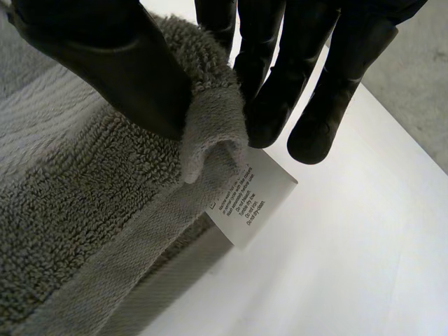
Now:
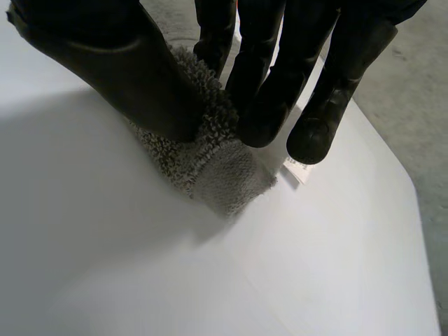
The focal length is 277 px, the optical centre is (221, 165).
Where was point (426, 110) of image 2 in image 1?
out of view
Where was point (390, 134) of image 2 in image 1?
[438, 149]
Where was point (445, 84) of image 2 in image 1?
out of view
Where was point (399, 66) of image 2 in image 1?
[444, 70]
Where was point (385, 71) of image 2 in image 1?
[426, 77]
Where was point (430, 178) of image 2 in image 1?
out of view
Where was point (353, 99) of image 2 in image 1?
[388, 111]
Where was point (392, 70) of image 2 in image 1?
[435, 75]
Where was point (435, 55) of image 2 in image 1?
out of view
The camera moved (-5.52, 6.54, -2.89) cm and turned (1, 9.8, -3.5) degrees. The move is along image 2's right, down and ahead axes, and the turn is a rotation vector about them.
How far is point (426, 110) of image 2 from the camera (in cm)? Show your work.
Match in image 1: out of view, so can't triangulate
Depth ≈ 52.0 cm
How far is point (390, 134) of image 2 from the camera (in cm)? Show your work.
Match in image 1: (438, 149)
Lens distortion: small
Without the rotation = (438, 149) rotated by (-1, -9.8, 3.5) degrees = (370, 166)
Disparity in y = 166 - 134 = 32 px
Pixels from centre = 166 - 165 = 1 px
Depth = (focal length × move down - pixels from centre × move ahead) / disparity = (277 × 6.54 - 1 × (-2.89)) / 32 = (1811.58 - (-2.89)) / 32 = 1814.47 / 32 = 56.7 cm
